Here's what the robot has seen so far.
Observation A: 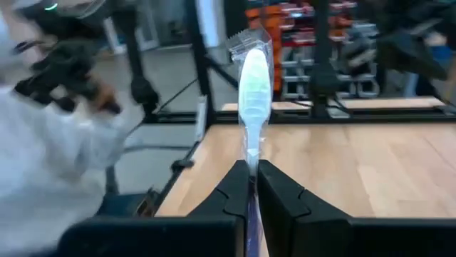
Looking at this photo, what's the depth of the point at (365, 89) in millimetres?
2152 mm
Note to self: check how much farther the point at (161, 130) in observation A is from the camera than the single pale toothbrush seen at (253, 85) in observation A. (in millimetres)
742 mm
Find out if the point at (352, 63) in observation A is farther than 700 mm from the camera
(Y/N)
N
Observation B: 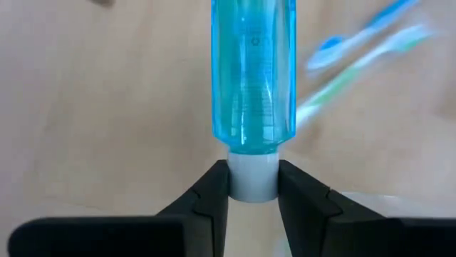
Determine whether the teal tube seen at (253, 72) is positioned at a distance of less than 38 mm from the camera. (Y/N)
N
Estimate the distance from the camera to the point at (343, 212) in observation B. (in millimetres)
59 mm
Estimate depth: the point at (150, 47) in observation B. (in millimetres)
140 mm
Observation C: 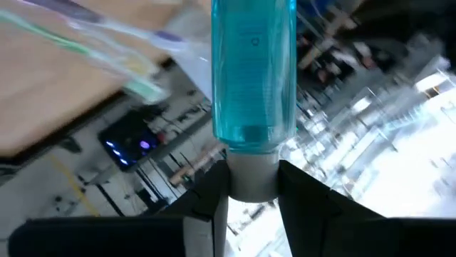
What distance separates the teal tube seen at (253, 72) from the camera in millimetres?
80 mm
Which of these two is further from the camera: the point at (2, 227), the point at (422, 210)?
the point at (422, 210)
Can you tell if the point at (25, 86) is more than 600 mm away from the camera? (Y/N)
N
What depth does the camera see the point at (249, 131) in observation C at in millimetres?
83 mm
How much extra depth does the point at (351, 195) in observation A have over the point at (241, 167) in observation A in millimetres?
359 mm
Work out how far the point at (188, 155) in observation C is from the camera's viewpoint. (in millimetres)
2884 mm
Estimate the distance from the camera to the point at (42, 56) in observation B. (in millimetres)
125 mm
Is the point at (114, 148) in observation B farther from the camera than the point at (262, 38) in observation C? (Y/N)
Y
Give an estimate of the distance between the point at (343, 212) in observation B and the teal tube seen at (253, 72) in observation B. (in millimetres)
51 mm
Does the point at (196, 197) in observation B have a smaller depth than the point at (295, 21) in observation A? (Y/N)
Y
